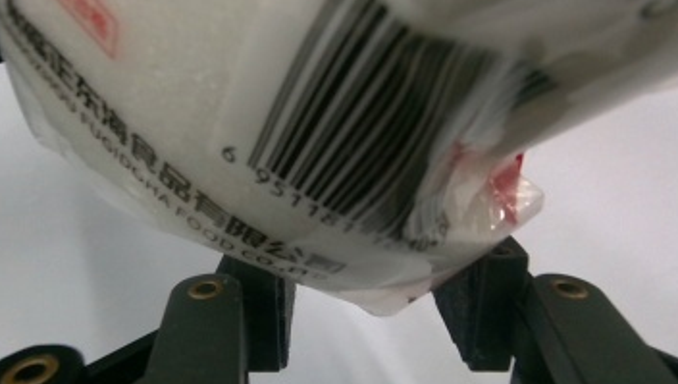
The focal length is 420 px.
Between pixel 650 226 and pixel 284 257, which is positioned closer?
pixel 284 257

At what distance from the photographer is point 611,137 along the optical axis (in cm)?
21.6

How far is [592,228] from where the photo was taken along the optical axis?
7.01 inches

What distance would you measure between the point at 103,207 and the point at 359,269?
0.615ft

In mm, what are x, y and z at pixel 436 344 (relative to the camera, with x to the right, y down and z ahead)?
(34, 54, 148)

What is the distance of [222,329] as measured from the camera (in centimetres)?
6.1

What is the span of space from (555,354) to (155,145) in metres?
0.061

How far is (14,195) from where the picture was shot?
0.709ft

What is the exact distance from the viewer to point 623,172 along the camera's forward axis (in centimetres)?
19.9

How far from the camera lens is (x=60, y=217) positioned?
7.99 inches

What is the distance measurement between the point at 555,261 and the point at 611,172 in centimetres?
6.4

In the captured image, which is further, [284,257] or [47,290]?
[47,290]

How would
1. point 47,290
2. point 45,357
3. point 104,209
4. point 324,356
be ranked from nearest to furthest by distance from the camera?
point 45,357 < point 324,356 < point 47,290 < point 104,209

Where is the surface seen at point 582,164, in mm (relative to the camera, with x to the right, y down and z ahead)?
(118, -13, 205)

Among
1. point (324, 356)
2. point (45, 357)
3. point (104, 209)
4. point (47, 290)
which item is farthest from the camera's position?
point (104, 209)

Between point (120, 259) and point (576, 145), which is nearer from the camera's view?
point (120, 259)

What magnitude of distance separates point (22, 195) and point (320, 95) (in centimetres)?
23.9

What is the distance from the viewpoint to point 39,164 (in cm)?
23.1

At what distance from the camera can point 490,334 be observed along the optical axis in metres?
0.078

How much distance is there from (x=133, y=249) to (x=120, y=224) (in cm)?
1.9

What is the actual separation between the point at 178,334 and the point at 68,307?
5.63 inches

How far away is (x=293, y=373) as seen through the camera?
144 mm

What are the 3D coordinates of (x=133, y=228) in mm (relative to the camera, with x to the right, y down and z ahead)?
(-97, 17, 195)
